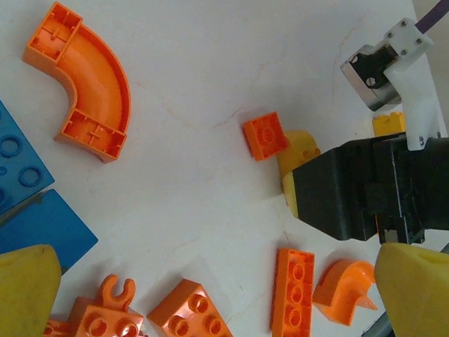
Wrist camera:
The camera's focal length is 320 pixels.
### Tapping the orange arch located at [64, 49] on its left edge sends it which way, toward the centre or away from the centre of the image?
toward the centre

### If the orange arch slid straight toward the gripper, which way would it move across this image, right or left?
right

